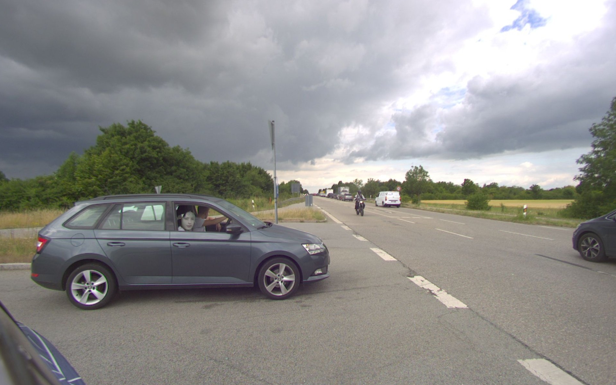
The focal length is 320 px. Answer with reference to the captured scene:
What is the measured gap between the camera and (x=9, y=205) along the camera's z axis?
86.2 feet

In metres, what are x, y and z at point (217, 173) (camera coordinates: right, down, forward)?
(-12.57, -2.49, 44.42)

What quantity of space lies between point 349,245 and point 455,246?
299 centimetres

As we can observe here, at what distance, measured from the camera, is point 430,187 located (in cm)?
5389

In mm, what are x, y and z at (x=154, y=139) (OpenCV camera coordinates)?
(-17063, -5696, 35577)

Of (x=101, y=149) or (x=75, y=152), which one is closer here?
(x=75, y=152)

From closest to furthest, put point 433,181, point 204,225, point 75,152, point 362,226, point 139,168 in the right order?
point 204,225, point 362,226, point 75,152, point 139,168, point 433,181

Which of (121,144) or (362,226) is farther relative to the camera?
(121,144)

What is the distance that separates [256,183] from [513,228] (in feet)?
122

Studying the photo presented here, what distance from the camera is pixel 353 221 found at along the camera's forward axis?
17.6 meters

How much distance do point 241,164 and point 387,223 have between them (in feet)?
154

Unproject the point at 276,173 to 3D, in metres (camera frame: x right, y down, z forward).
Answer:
(-0.85, -0.48, 8.59)

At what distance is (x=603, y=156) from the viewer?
20314 mm

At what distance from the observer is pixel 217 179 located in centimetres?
4321

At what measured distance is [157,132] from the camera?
37.1 meters

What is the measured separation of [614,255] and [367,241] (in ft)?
18.4

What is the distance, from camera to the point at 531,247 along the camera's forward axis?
31.0 ft

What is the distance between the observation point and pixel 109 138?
1363 inches

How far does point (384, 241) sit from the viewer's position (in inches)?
394

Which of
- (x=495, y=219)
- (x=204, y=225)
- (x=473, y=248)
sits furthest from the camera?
(x=495, y=219)

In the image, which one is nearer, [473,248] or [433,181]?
[473,248]

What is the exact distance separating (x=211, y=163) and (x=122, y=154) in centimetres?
1336

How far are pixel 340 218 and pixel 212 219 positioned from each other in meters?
14.6
